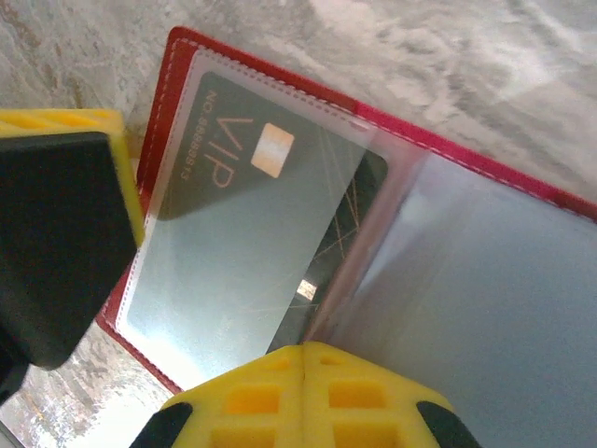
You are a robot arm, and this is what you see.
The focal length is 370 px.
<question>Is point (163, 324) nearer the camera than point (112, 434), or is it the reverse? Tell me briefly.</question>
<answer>Should be point (163, 324).</answer>
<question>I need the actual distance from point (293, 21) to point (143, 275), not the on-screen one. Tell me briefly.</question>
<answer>About 9.2cm apart.</answer>
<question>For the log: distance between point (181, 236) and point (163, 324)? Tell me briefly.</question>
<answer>The distance is about 3.3cm.</answer>
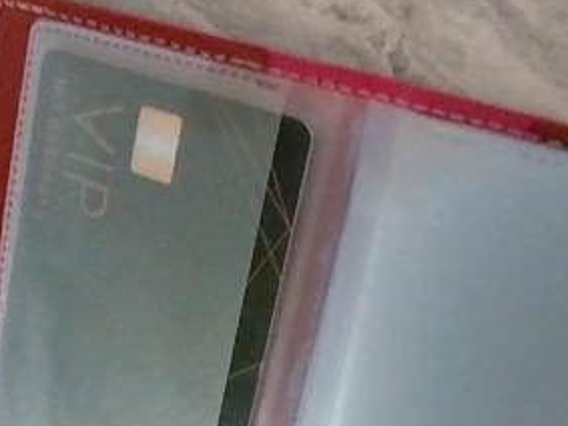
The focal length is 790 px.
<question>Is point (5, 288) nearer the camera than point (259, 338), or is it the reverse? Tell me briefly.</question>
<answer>Should be point (259, 338).</answer>
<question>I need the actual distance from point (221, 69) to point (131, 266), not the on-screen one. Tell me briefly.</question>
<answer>About 3.8cm apart.</answer>
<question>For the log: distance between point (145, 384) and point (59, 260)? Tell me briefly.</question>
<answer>The distance is about 2.8cm.</answer>
